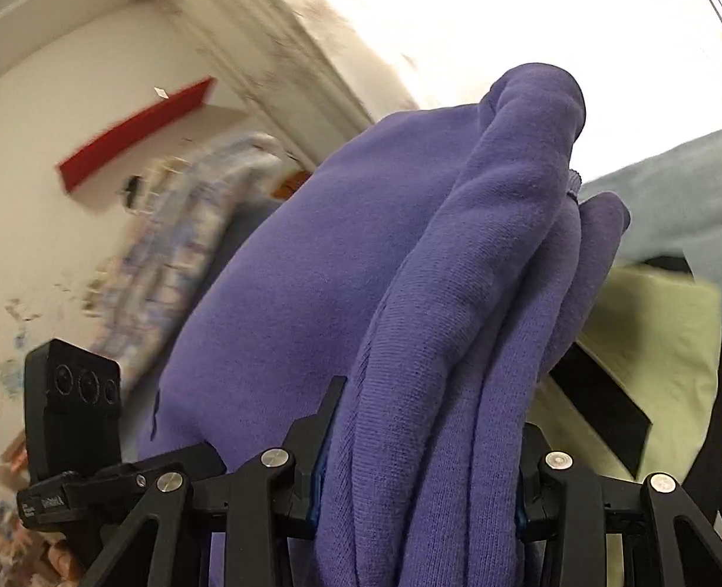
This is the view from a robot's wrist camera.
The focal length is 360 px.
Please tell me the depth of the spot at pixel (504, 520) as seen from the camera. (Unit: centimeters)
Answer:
6.5 cm.
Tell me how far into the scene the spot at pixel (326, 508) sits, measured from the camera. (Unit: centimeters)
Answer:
7.2 cm.
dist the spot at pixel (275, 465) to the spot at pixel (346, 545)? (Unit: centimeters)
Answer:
2.5 cm.
